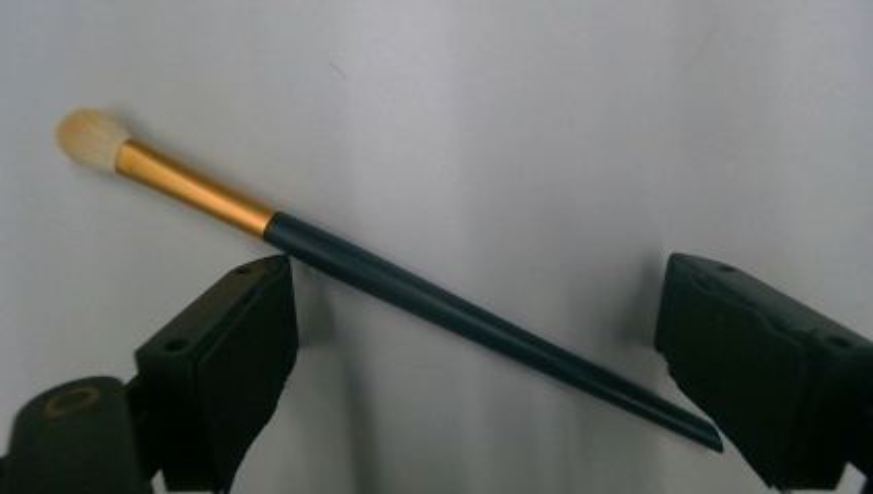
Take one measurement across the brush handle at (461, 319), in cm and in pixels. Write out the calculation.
Real size ≈ 11.2 cm
Edge pixels: (268, 224), (722, 447)
Size in the image = √((722 - 268)² + (447 - 224)²) = 506 px
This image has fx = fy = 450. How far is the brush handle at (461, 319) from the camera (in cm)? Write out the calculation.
Distance from the camera = focal length × real size / size in the image = 450 × 11.2 / 506 = 10.0 cm
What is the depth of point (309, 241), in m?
0.095
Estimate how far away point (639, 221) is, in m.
0.099
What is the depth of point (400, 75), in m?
0.098
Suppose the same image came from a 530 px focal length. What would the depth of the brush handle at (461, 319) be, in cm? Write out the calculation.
Distance from the camera = focal length × real size / size in the image = 530 × 11.2 / 506 = 11.7 cm
